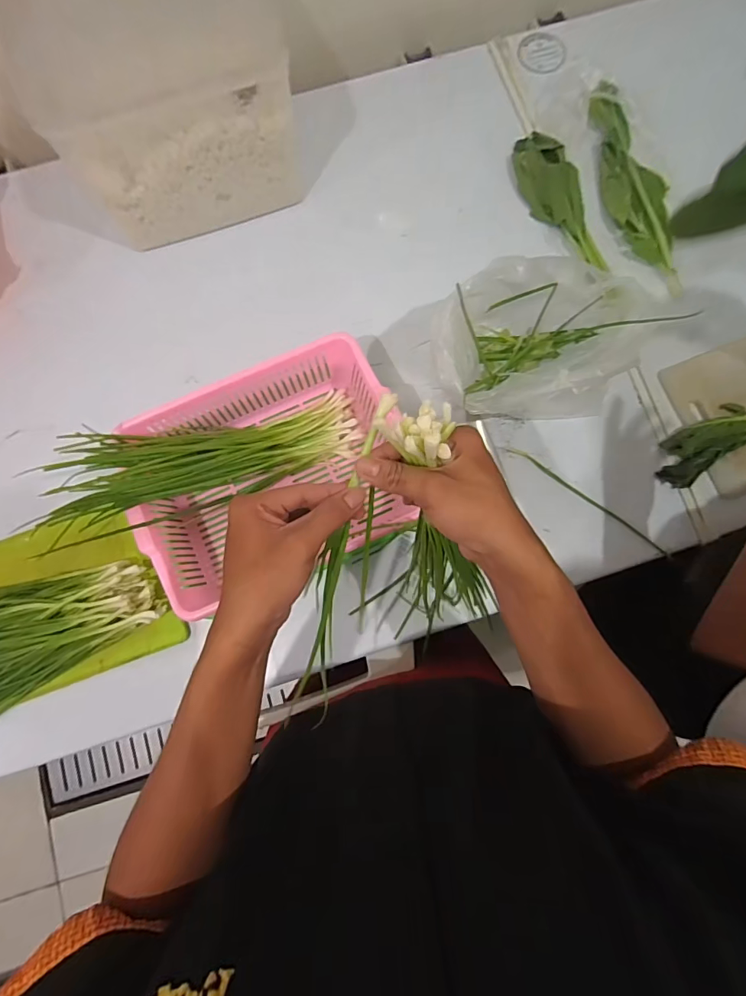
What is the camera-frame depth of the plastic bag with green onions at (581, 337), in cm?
55.5
